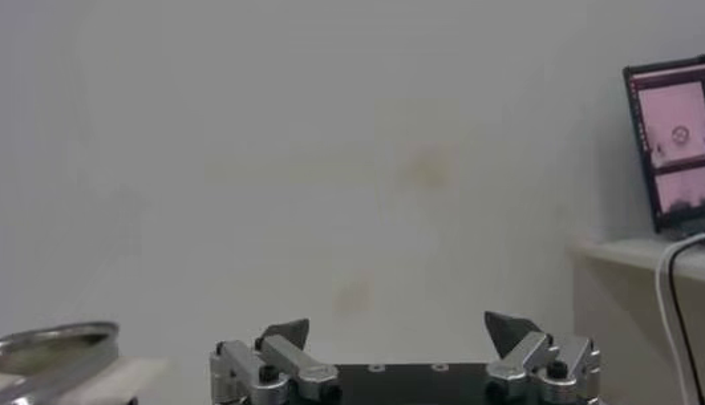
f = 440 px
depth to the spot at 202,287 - 0.685 meters
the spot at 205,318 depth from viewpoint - 0.681 meters
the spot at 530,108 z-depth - 0.726 meters
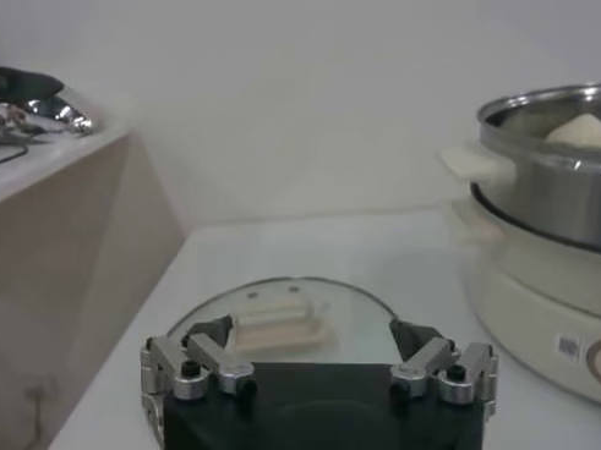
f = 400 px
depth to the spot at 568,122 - 0.426 meters
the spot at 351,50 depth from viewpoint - 0.622 meters
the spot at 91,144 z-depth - 0.594 meters
